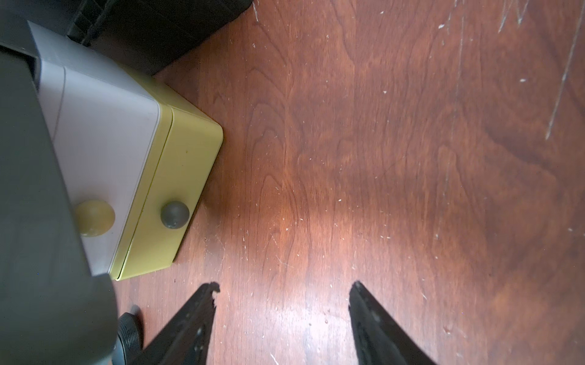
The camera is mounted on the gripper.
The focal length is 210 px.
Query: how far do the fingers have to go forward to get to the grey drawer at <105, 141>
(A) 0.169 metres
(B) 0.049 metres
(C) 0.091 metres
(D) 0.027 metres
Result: C
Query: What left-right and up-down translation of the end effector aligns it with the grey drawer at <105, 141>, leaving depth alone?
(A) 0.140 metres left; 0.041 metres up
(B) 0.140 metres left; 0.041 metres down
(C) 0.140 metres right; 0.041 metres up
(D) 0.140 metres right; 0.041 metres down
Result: A
